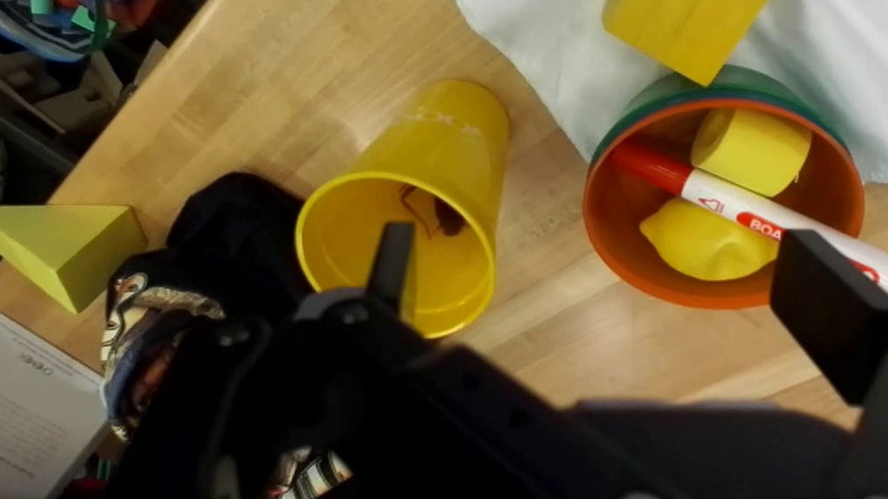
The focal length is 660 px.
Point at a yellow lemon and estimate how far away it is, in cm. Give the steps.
Pixel: (706, 241)
Edge pixels: (644, 220), (760, 269)
Apparent span = √((760 - 644)² + (269 - 220)²) = 126 px
Real span ≈ 5.9 cm
Distance from the camera = focal length · real span / apparent span = 660 · 5.9 / 126 = 30.9 cm
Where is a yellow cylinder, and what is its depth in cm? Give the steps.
Pixel: (751, 148)
Edge pixels: (700, 126), (800, 168)
Apparent span = √((800 - 700)² + (168 - 126)²) = 108 px
Real span ≈ 4.6 cm
Distance from the camera = focal length · real span / apparent span = 660 · 4.6 / 108 = 28.1 cm
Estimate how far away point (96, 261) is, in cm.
43.0
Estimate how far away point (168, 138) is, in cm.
42.6
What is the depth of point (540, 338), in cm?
44.9
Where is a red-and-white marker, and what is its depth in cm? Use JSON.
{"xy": [734, 201], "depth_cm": 29.6}
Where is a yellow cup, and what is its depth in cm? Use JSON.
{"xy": [452, 135], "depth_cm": 29.8}
